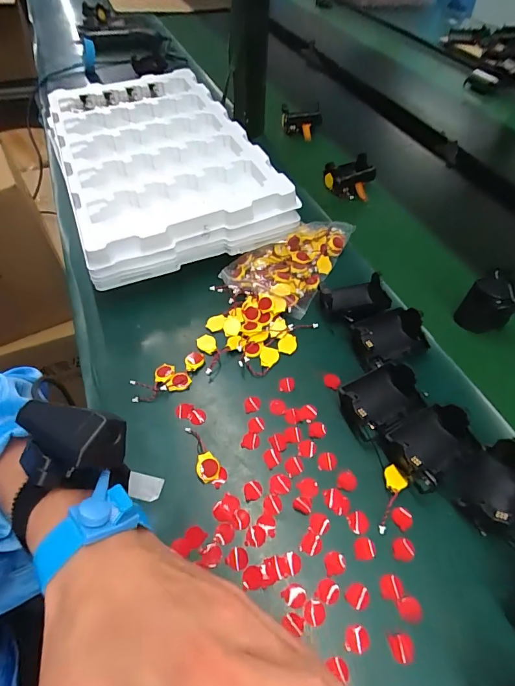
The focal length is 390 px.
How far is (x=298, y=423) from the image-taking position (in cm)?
36.4

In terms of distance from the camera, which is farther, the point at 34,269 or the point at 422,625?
the point at 34,269

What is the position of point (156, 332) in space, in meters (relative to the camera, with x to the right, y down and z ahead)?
(-0.113, -0.012, 0.434)

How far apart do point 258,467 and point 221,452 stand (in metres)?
0.036

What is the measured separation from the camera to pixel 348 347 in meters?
0.421

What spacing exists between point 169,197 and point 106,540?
15.92 inches

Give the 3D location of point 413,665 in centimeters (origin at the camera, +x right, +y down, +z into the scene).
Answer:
(10.4, 21.5, 25.7)

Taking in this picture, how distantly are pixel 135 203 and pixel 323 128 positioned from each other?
0.413 metres

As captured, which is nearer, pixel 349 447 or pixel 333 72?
pixel 349 447

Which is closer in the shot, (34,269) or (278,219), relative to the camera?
(278,219)

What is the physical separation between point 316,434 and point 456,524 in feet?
0.425

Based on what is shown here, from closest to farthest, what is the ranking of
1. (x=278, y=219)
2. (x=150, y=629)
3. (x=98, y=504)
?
(x=150, y=629)
(x=98, y=504)
(x=278, y=219)

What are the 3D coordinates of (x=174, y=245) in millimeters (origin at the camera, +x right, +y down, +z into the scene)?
(-93, -109, 430)

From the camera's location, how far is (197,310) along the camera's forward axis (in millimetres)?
444

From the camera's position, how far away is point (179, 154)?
516mm

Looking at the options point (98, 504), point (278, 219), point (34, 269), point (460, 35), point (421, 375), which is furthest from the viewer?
point (460, 35)

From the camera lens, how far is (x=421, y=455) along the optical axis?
0.327 metres

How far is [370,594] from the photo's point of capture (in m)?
0.284

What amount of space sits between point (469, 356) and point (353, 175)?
0.309 meters

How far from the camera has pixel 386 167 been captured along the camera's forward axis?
2.293 feet

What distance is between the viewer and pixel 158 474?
339 mm

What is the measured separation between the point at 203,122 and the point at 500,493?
1.917 ft

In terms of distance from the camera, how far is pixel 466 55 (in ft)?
3.160
